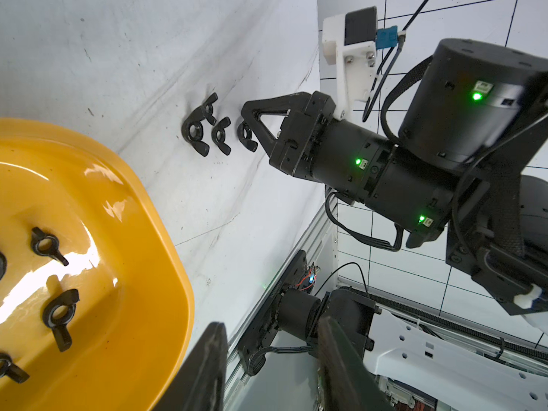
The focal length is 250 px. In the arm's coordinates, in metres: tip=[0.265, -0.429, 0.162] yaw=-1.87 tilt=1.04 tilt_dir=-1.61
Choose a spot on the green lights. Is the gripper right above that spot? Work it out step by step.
Green lights: at (476, 97)
Going straight down, the gripper lands at: (93, 247)
Error right in the picture ≈ 0.115 m
Error up in the picture ≈ 0.082 m
Picture right, in the arm's axes = (cos(yaw), sin(yaw)) = (cos(-1.87), sin(-1.87)) = (-0.295, -0.956)
Picture up, in the arm's axes = (-sin(yaw), cos(yaw)) = (0.956, -0.295)
Move = error right · picture right + error up · picture up = 0.115 · (-0.295, -0.956) + 0.082 · (0.956, -0.295) = (0.044, -0.134) m
Goal = tip + move = (0.265, -0.429) + (0.044, -0.134) = (0.309, -0.563) m
Length of the move = √(0.044² + (-0.134)²) = 0.141 m
Lined up (within 0.02 m)? 0.141 ≥ 0.02, so no
